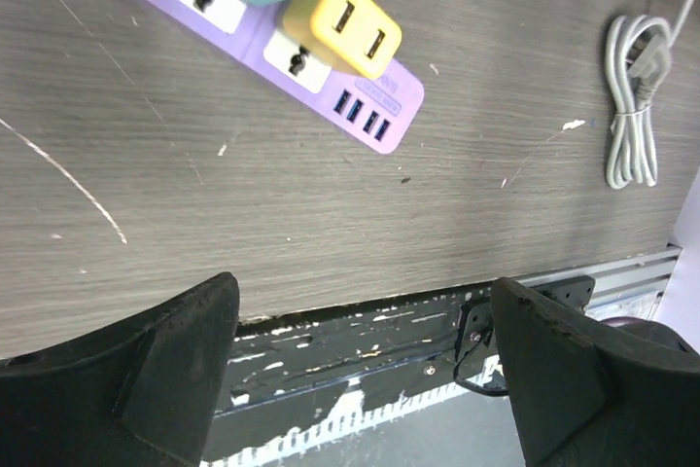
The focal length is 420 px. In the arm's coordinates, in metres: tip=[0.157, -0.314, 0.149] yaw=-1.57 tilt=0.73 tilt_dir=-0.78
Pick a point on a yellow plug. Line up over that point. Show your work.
Yellow plug: at (342, 34)
Spot straight below the gripper: (249, 196)
Error right in the picture ≈ 0.022 m
Error up in the picture ≈ 0.084 m
Picture right, in the arm's axes = (cos(yaw), sin(yaw)) = (cos(-1.57), sin(-1.57)) = (0.001, -1.000)
Picture up, in the arm's axes = (-sin(yaw), cos(yaw)) = (1.000, 0.001)
Move = error right × picture right + error up × picture up = 0.022 × (0.001, -1.000) + 0.084 × (1.000, 0.001) = (0.084, -0.022) m
Target = tip + move = (0.157, -0.314) + (0.084, -0.022) = (0.241, -0.336) m
Distance to move = √(0.084² + (-0.022)²) = 0.087 m
Already lined up (within 0.02 m)? 0.087 ≥ 0.02, so no
